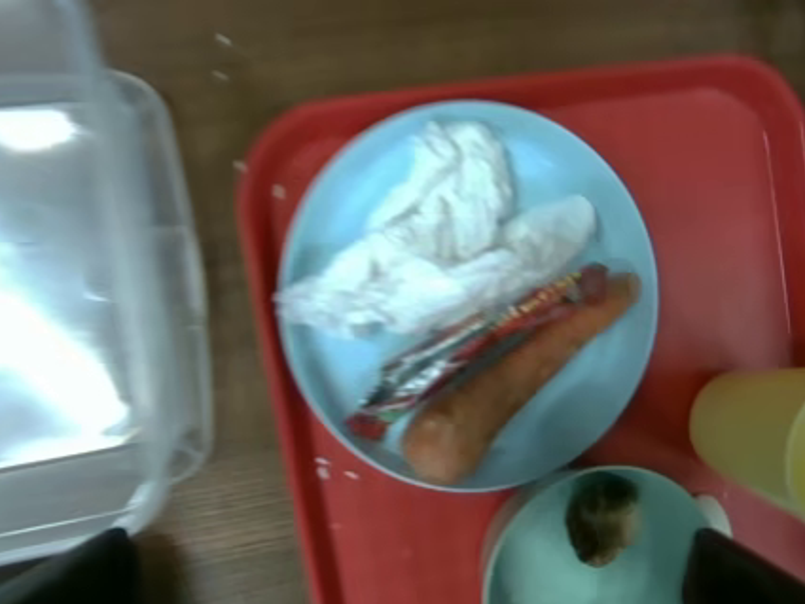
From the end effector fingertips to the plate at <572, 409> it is 23.4 centimeters.
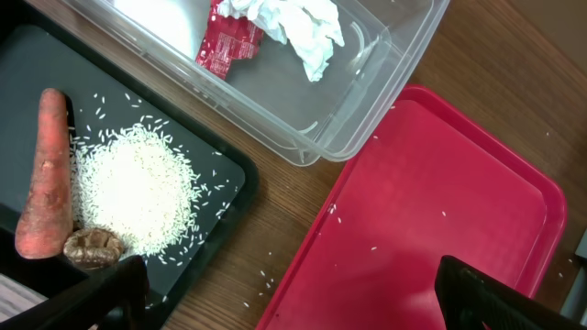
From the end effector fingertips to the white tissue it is 26.2 centimeters.
